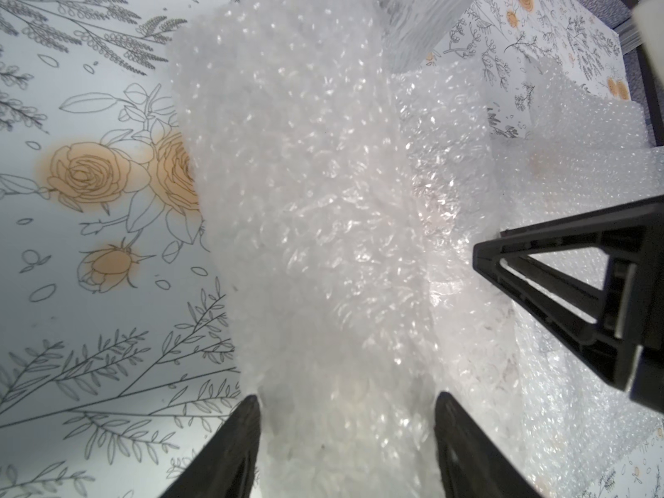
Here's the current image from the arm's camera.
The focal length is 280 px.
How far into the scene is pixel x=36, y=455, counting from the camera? The depth is 4.2 inches.
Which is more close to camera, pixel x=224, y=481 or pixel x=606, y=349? It looks like pixel x=224, y=481 is nearer.
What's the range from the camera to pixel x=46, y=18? Its depth is about 5.0 inches.
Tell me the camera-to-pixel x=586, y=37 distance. The depth is 15.8 inches.
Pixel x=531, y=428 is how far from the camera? Its depth is about 8.7 inches.
